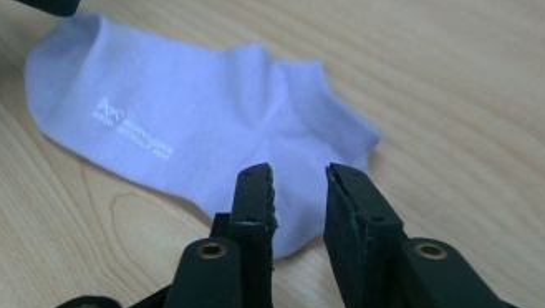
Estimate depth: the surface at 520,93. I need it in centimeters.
16.0 cm
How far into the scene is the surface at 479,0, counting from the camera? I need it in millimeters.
195 mm
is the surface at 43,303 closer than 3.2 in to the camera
Nope
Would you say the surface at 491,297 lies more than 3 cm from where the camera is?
Yep
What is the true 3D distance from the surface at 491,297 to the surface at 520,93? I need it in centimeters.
13.6 cm
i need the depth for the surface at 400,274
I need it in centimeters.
6.9 cm
